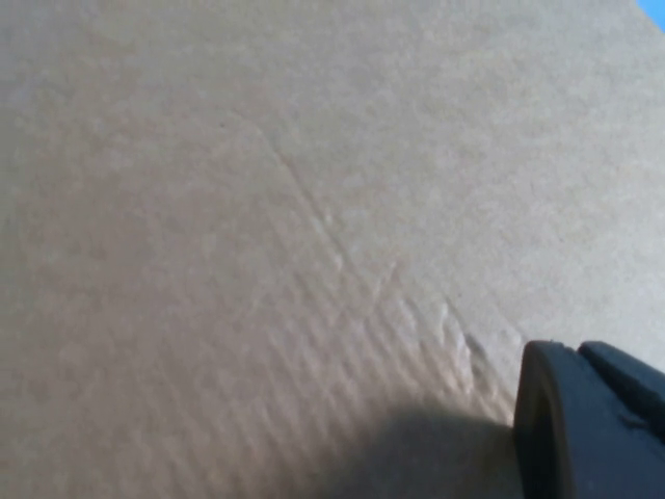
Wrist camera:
Please tell me the depth of point 522,392 as seen from the camera.
Depth: 0.116 metres.
Camera-to-point 559,377 range?
Depth: 0.100 metres.
